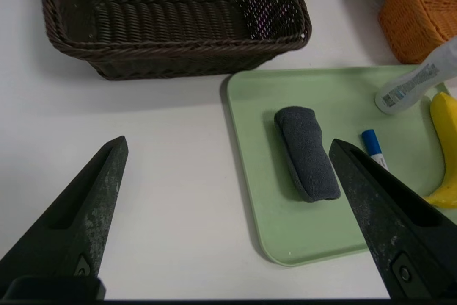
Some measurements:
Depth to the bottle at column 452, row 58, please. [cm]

approximately 31.9 centimeters

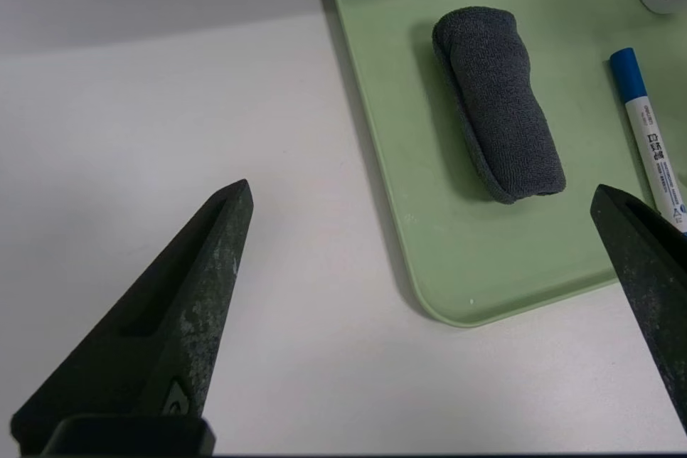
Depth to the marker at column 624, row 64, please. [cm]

approximately 32.9 centimeters

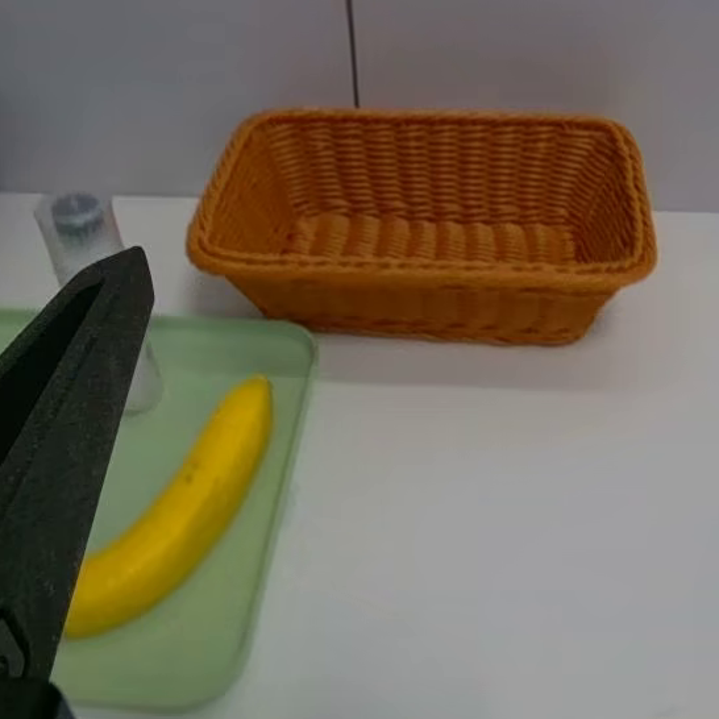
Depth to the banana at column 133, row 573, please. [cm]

approximately 41.6 centimeters

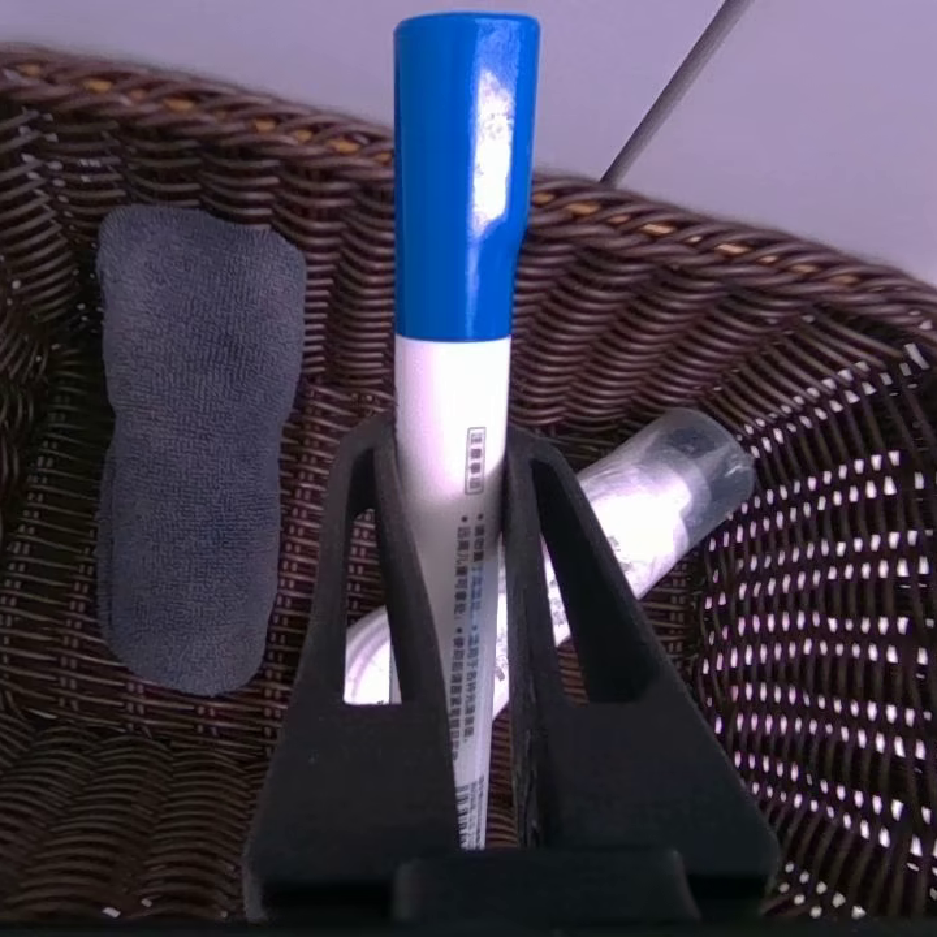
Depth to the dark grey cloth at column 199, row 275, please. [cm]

approximately 21.7 centimeters

